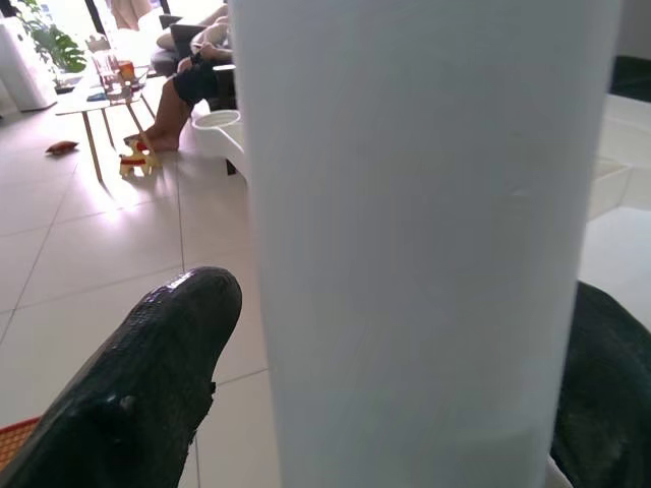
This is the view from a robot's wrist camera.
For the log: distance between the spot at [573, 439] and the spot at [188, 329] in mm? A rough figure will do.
about 67 millimetres
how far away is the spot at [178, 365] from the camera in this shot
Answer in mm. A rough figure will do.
about 68 millimetres
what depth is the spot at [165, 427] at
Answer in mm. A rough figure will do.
about 64 millimetres
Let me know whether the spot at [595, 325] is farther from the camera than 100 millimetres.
nope
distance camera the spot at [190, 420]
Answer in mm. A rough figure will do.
about 70 millimetres
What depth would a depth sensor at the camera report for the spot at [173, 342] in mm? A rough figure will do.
about 68 millimetres
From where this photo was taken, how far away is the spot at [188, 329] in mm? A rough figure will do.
about 73 millimetres
